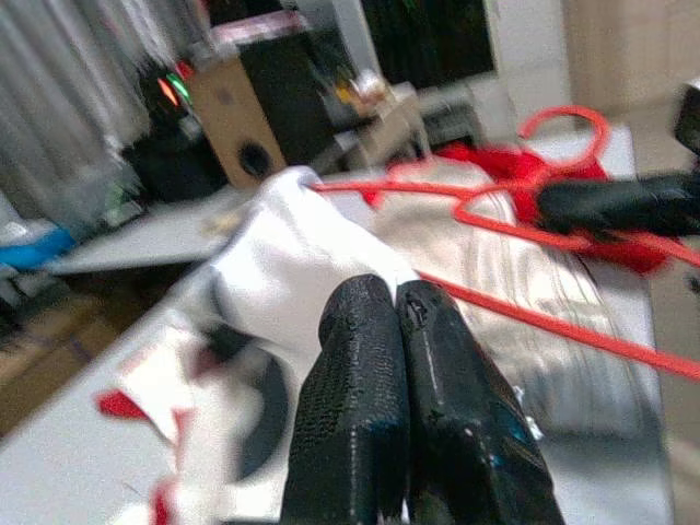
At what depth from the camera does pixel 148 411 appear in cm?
49.5

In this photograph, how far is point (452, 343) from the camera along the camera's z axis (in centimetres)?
6.9

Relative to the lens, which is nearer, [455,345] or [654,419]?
[455,345]

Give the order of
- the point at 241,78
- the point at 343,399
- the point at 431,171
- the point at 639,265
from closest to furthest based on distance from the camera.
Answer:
the point at 343,399 → the point at 639,265 → the point at 431,171 → the point at 241,78

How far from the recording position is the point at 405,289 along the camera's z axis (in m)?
0.09

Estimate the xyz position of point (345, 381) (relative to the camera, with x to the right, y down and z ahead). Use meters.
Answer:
(-0.001, 0.016, 0.062)

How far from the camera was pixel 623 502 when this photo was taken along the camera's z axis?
10.84 inches

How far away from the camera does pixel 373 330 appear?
0.07m

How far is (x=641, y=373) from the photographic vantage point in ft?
1.14

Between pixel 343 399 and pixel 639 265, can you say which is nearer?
pixel 343 399

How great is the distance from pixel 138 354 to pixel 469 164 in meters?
0.53

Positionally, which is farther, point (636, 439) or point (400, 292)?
point (636, 439)

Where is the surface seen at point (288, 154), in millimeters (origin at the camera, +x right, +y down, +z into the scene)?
(-162, -272, 1095)

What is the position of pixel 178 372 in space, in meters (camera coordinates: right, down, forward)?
(-0.200, 0.123, 0.506)

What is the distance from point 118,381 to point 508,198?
1.720ft

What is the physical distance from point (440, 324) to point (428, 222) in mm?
489

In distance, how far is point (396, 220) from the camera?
22.31 inches

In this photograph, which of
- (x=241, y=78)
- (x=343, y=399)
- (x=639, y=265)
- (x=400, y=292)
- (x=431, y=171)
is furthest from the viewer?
(x=241, y=78)

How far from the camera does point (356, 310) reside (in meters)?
0.08

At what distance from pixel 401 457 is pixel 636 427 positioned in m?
0.30

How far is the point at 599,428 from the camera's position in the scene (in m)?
0.30

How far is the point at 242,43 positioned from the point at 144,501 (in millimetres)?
970

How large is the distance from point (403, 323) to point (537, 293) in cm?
40.6
